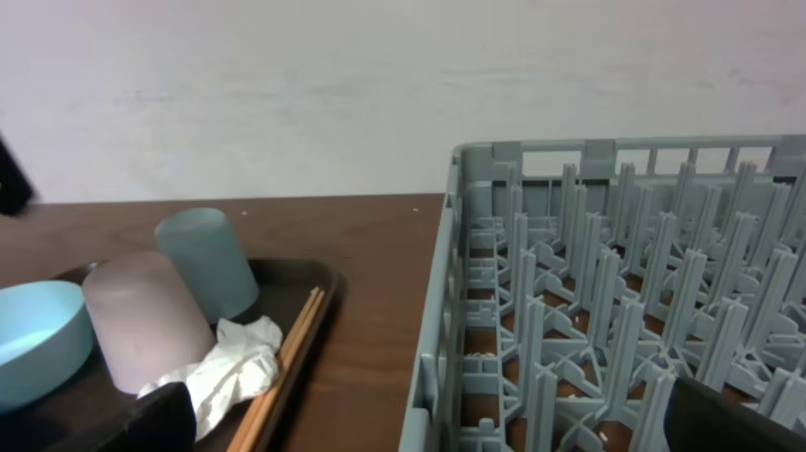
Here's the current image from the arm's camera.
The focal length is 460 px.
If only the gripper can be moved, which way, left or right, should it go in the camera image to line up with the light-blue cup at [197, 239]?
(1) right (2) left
(2) left
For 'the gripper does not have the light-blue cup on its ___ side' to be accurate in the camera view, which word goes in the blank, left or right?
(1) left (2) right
(2) right
